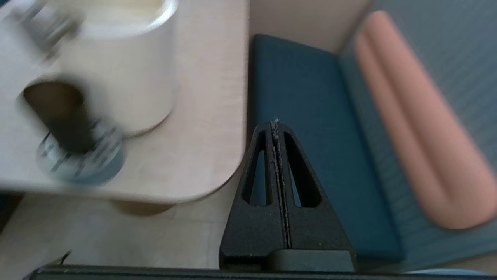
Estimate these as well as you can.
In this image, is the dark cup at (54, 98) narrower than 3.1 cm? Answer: No.
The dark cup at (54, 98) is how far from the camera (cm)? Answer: It's roughly 35.7 cm from the lens.
